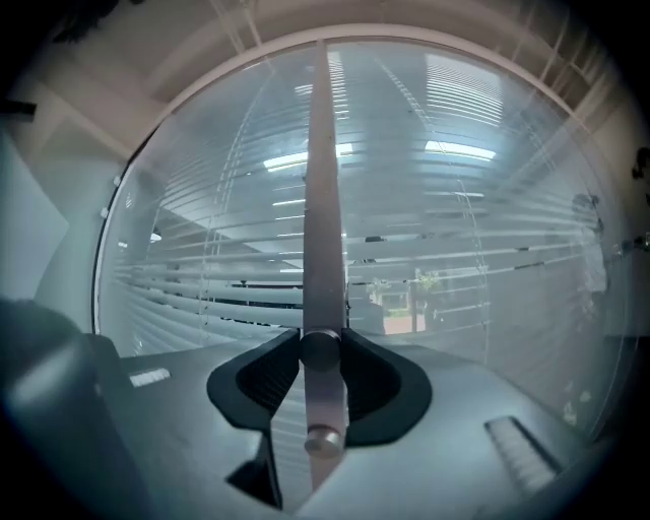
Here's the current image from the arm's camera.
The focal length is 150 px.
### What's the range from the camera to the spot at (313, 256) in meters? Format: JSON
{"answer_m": 0.12}

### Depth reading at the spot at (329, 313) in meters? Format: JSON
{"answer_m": 0.11}

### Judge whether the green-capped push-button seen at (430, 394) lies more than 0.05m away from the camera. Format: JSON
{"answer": null}

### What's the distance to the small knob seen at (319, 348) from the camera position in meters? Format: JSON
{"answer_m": 0.10}

